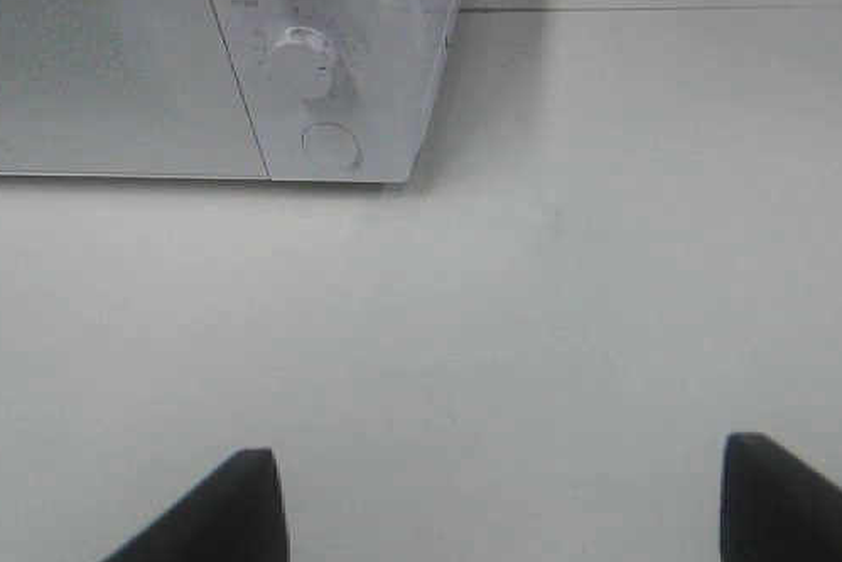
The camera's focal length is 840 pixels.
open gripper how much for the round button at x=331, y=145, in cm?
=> 3.4
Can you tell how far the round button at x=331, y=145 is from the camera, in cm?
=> 52.0
